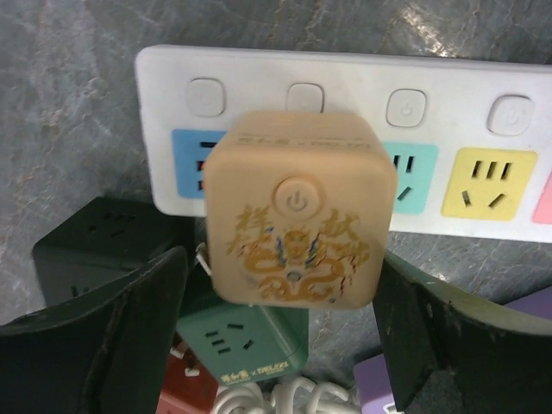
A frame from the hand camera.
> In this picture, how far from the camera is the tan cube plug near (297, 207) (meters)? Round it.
0.10 metres.
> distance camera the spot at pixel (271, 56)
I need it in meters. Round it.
0.13 metres.
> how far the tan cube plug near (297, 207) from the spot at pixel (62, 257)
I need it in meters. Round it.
0.12 metres.
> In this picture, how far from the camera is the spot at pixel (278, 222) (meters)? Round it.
0.10 metres.
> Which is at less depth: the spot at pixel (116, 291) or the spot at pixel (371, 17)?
The spot at pixel (116, 291).
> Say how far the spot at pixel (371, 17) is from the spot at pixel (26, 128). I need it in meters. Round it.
0.19 metres.
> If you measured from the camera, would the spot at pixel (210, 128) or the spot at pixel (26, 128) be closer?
The spot at pixel (210, 128).
